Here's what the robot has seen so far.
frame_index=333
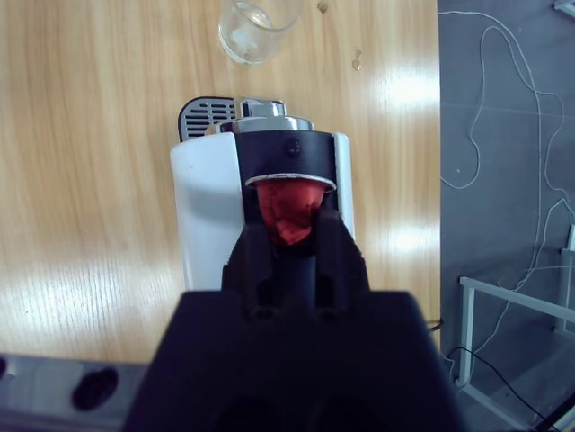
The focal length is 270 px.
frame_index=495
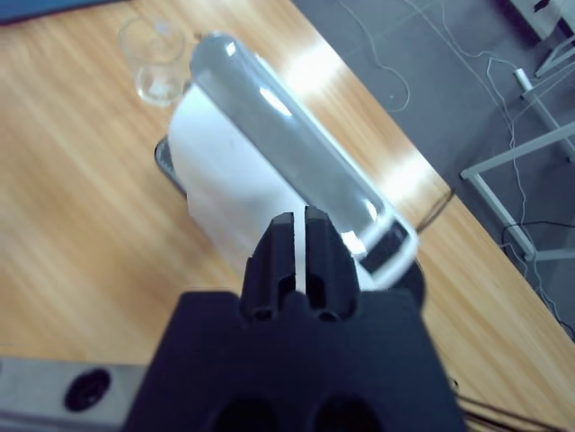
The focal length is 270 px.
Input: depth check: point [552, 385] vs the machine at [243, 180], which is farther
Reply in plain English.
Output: Point [552, 385] is further.
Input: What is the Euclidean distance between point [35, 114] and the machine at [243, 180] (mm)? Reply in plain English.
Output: Roughly 338 mm in a straight line.
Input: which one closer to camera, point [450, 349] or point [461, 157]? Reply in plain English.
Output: Point [450, 349] is in front.
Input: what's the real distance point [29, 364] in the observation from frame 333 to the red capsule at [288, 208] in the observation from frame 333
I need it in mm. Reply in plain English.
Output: Estimated: 341 mm.
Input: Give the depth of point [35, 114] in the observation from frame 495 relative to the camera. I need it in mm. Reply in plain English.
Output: Its depth is about 322 mm.
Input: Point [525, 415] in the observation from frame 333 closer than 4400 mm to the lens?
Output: Yes
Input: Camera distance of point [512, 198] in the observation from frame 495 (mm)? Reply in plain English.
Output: Close to 1786 mm.
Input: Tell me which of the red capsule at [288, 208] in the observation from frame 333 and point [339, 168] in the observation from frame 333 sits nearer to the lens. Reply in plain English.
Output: It's the red capsule at [288, 208] in the observation from frame 333.
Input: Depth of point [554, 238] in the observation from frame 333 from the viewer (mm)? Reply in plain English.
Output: Somewhere near 2040 mm.
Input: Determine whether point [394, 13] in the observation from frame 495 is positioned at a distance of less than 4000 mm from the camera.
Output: Yes
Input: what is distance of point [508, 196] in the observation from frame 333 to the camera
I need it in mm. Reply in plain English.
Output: I'd estimate 1743 mm.
